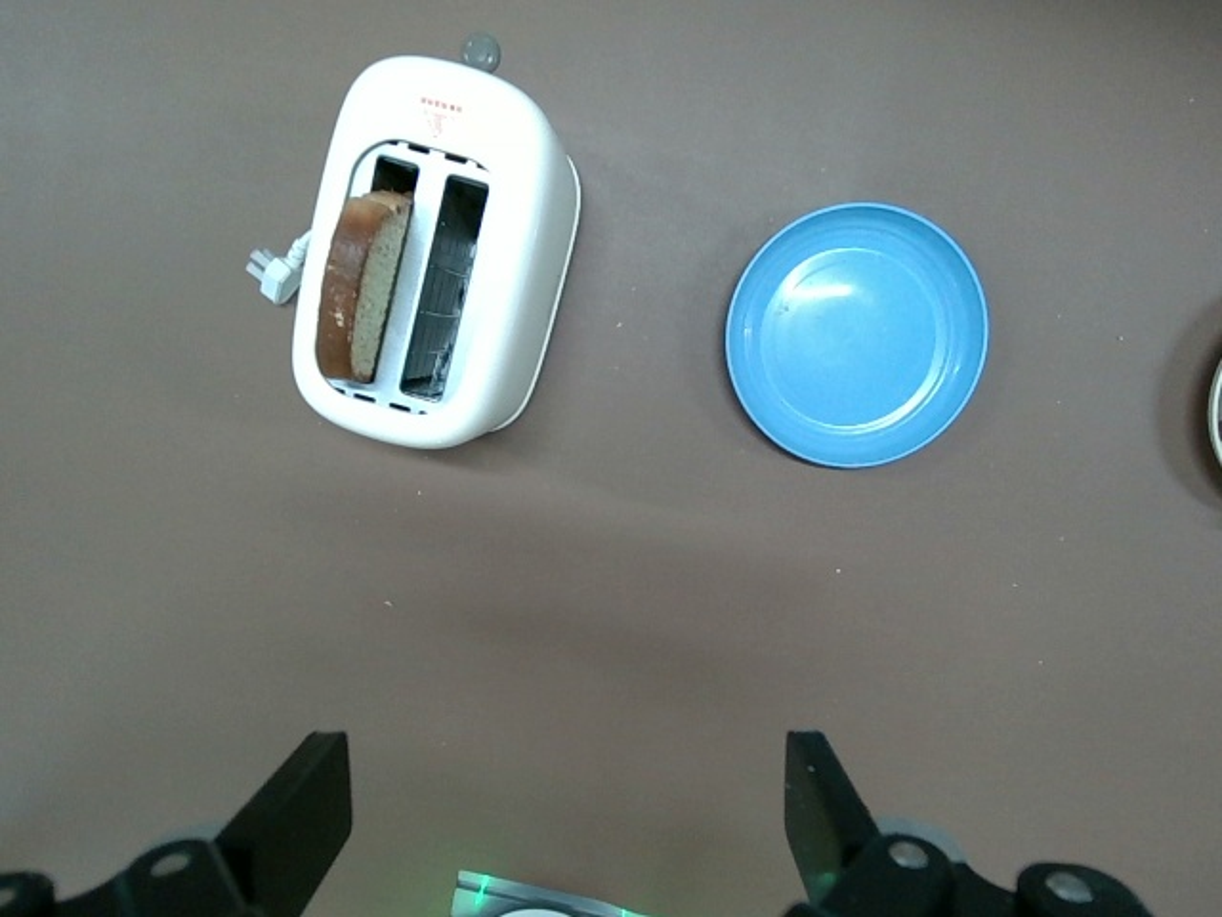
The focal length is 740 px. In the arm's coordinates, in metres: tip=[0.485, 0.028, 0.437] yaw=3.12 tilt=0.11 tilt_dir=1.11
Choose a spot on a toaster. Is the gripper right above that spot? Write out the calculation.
Toaster: at (440, 132)
Going straight down, the gripper lands at: (630, 439)
Error right in the image: about -0.099 m
Error up in the image: about 0.200 m
Image right, in the arm's axes = (cos(yaw), sin(yaw)) = (cos(3.12), sin(3.12)) = (-1.000, 0.022)
Image up, in the arm's axes = (-sin(yaw), cos(yaw)) = (-0.022, -1.000)
Move = error right * image right + error up * image up = -0.099 * (-1.000, 0.022) + 0.200 * (-0.022, -1.000) = (0.095, -0.202) m
Goal = tip + move = (0.485, 0.028) + (0.095, -0.202) = (0.580, -0.174) m
Distance to move = sqrt(0.095^2 + (-0.202)^2) = 0.223 m
Lined up (within 0.02 m)? 0.223 >= 0.02, so no
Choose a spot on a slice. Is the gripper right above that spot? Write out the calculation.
Slice: at (371, 230)
Going straight down, the gripper lands at: (630, 439)
Error right in the image: about -0.126 m
Error up in the image: about 0.142 m
Image right, in the arm's axes = (cos(yaw), sin(yaw)) = (cos(3.12), sin(3.12)) = (-1.000, 0.022)
Image up, in the arm's axes = (-sin(yaw), cos(yaw)) = (-0.022, -1.000)
Move = error right * image right + error up * image up = -0.126 * (-1.000, 0.022) + 0.142 * (-0.022, -1.000) = (0.123, -0.145) m
Goal = tip + move = (0.485, 0.028) + (0.123, -0.145) = (0.608, -0.117) m
Distance to move = sqrt(0.123^2 + (-0.145)^2) = 0.190 m
Lined up (within 0.02 m)? 0.190 >= 0.02, so no
